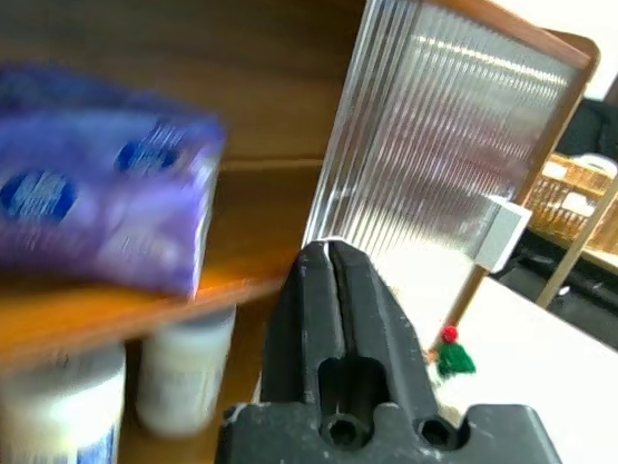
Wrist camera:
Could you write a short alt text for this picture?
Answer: A dark robot gripper reaches toward a wooden cabinet with an open ribbed-glass door, a purple package on its shelf and white containers below.
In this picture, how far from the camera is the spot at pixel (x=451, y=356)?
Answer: 334 millimeters
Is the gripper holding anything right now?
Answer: No, its dark jaws appear closed with nothing visible between them.
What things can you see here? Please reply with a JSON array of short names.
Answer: ["dark gripper", "purple package", "wooden shelf", "white containers", "ribbed glass cabinet door", "red and green ornament", "wicker basket"]
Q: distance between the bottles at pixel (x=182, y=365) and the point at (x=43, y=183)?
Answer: 136 millimeters
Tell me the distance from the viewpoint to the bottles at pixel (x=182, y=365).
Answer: 246 millimeters
